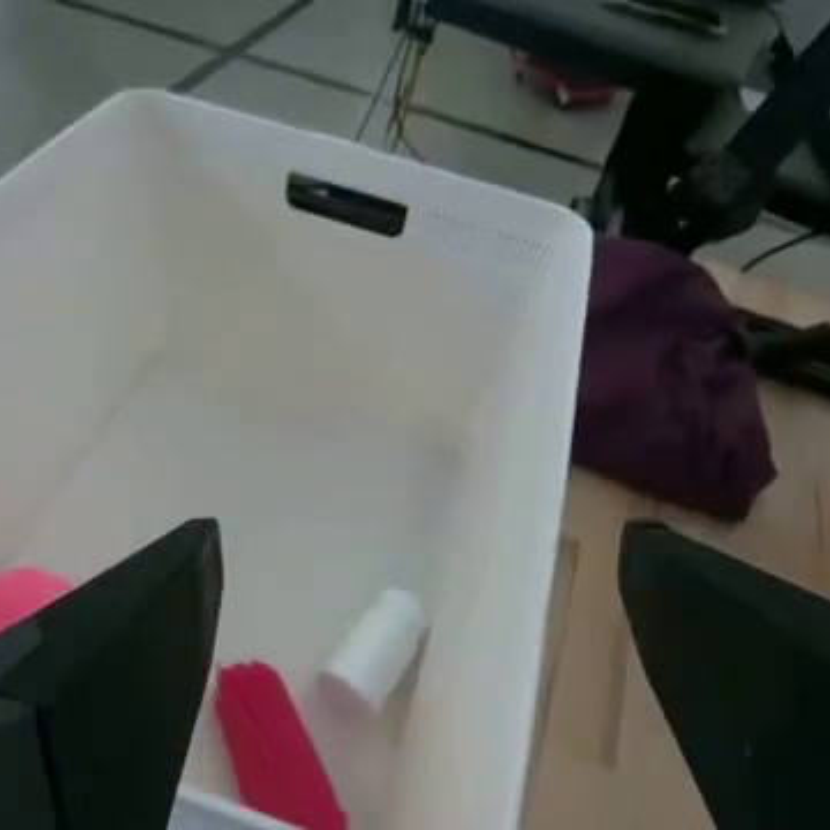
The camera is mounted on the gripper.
**Measure longest side of the white bottle at (370, 646). Give it in cm. Tell me briefly.**
Along its longest axis, the white bottle at (370, 646) measures 7.6 cm.

**Estimate the white bottle at (370, 646)'s real width, not how big it looks in the image. Give it in cm. Tell me briefly.**
The width of the white bottle at (370, 646) is 4.0 cm.

**If I'm looking through this camera, how far away is the red cylinder at (277, 736) (cm)? Tell me briefly.**
The distance between the lens and the red cylinder at (277, 736) is 40.0 cm.

